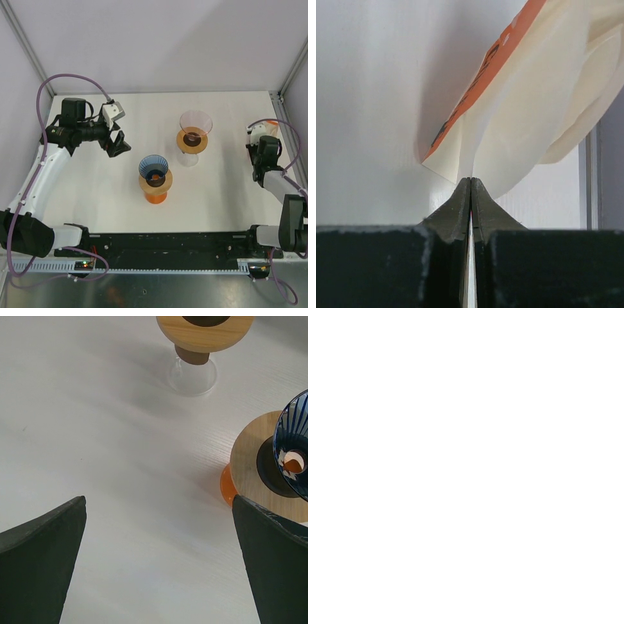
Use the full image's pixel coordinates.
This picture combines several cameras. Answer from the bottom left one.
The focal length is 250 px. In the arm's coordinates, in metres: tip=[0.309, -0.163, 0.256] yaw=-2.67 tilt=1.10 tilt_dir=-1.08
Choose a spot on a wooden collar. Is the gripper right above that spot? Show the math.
Wooden collar: at (206, 331)
Spot straight below the gripper: (167, 518)
Error right in the picture ≈ 0.050 m
Error up in the picture ≈ 0.206 m
Picture right, in the arm's axes = (cos(yaw), sin(yaw)) = (cos(-2.67), sin(-2.67)) = (-0.891, -0.454)
Picture up, in the arm's axes = (-sin(yaw), cos(yaw)) = (0.454, -0.891)
Move = error right * picture right + error up * picture up = 0.050 * (-0.891, -0.454) + 0.206 * (0.454, -0.891) = (0.049, -0.206) m
Target = tip + move = (0.309, -0.163) + (0.049, -0.206) = (0.358, -0.369) m
Length of the move = sqrt(0.049^2 + (-0.206)^2) = 0.212 m
Lined up (within 0.02 m)? 0.212 >= 0.02, so no
